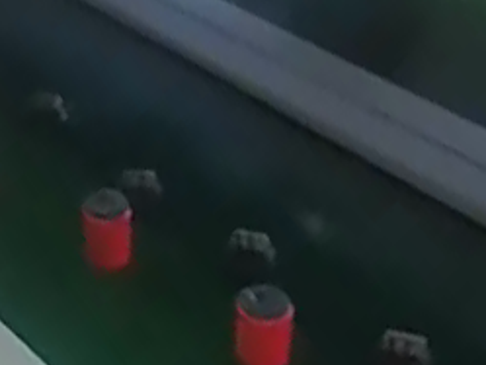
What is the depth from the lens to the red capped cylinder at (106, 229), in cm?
70.5
